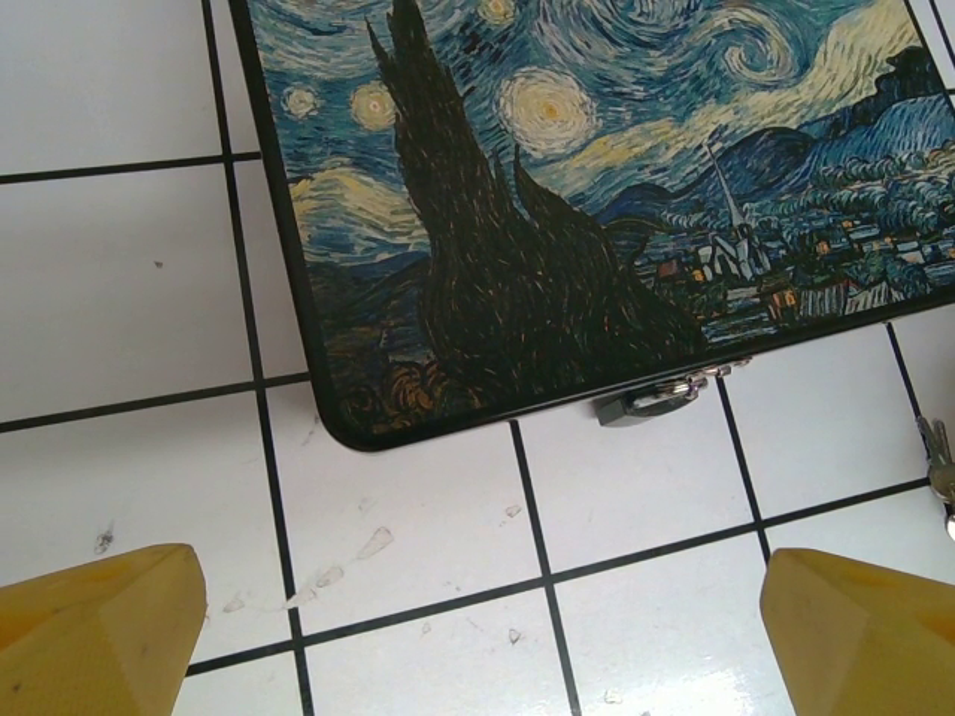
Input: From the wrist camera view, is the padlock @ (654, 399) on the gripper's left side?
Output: no
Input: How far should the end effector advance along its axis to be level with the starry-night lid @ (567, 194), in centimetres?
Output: In the gripper's forward direction, the gap from the tips to the starry-night lid @ (567, 194) measures 11.5 cm.
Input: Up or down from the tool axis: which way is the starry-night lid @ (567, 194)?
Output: In gripper coordinates, the vertical direction toward the starry-night lid @ (567, 194) is up.
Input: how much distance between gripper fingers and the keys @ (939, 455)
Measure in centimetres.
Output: Measured at the fingertips, my distance to the keys @ (939, 455) is 29.1 cm.
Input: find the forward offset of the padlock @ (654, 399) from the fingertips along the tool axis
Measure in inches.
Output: The along-axis distance from the fingertips to the padlock @ (654, 399) works out to 4.5 in.
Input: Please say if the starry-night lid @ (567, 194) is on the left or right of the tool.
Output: To center on the starry-night lid @ (567, 194), the arm must translate right.
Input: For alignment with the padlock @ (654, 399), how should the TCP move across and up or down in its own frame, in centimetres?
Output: To line the gripper up with the padlock @ (654, 399) in its own frame, it should move 6.2 cm right and 3.4 cm down.
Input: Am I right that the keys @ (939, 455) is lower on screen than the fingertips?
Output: No.
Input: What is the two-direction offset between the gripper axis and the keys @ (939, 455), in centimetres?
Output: To line the gripper up with the keys @ (939, 455) in its own frame, it should move 22.1 cm right and 9.3 cm down.
